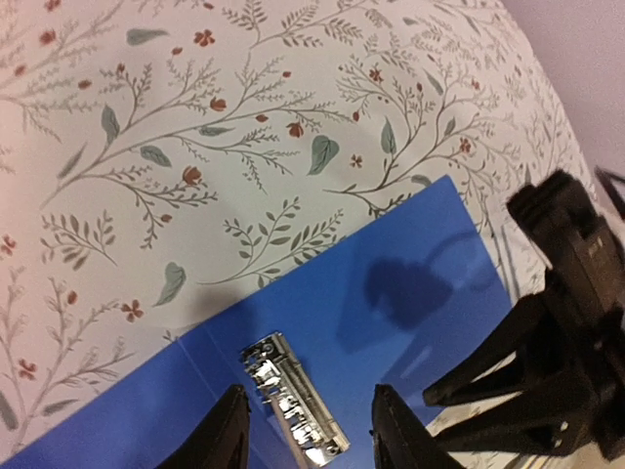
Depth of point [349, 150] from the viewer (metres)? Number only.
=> 0.236
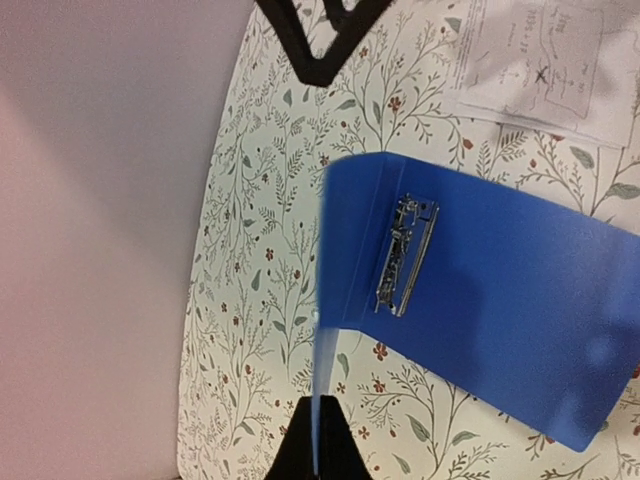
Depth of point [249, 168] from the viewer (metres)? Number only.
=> 0.497
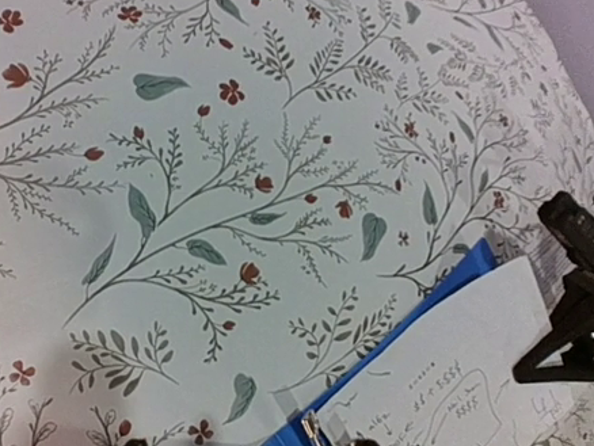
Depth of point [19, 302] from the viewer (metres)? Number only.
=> 0.187
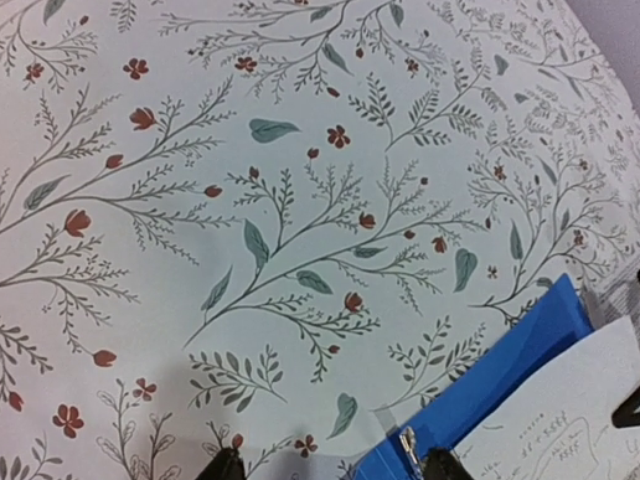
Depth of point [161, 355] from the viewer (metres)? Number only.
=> 0.205
